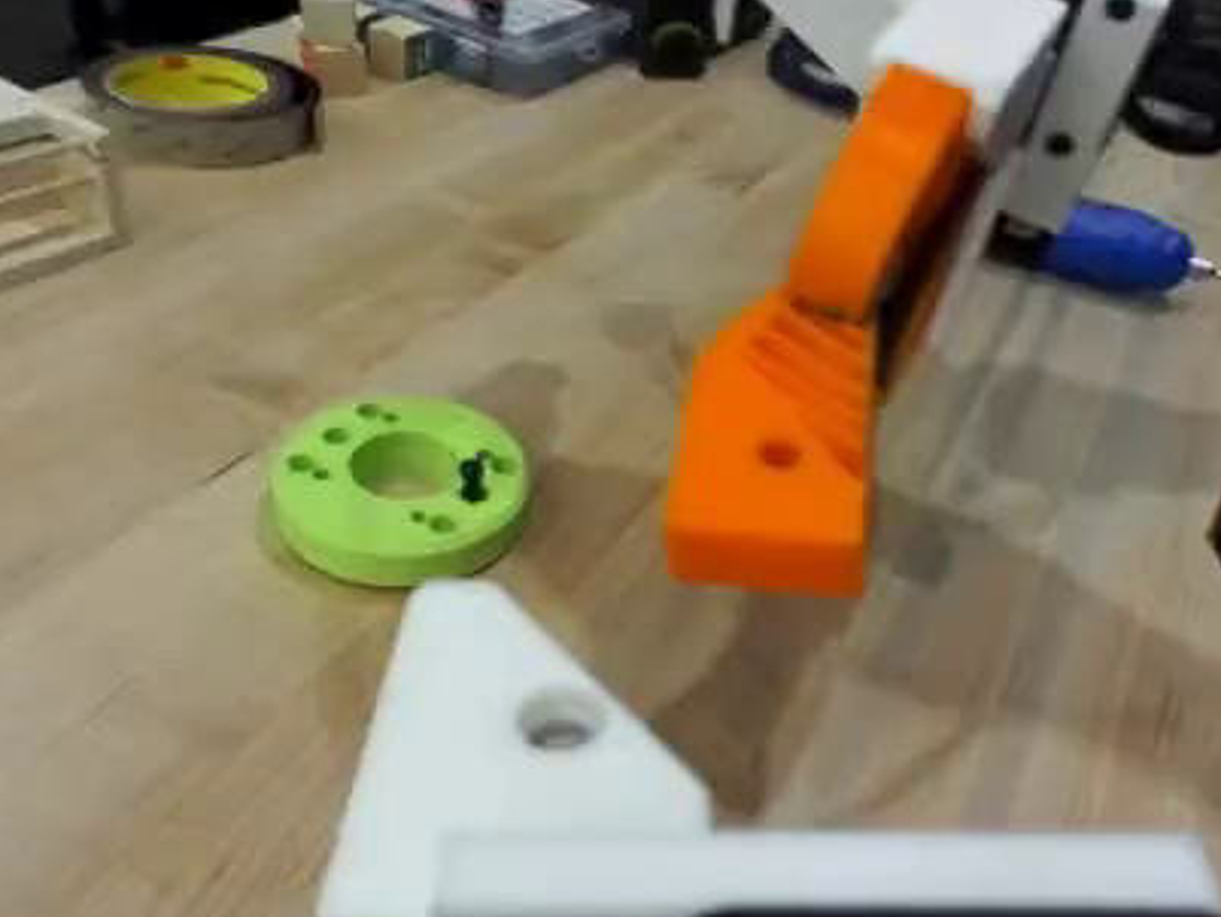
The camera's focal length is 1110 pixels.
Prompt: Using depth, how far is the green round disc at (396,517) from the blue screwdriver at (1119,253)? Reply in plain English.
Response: Close to 0.435 meters.

